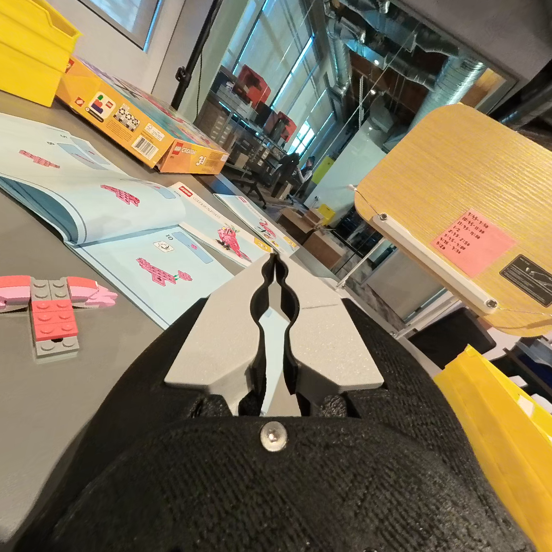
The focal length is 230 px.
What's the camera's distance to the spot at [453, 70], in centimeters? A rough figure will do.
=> 289 centimeters.
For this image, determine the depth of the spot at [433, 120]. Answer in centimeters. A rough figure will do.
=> 38 centimeters.
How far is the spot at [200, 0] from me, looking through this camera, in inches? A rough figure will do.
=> 97 inches.
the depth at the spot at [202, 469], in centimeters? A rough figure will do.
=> 5 centimeters.
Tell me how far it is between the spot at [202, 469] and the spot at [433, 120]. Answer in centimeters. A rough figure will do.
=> 52 centimeters.
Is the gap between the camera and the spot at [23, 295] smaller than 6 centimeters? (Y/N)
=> N.
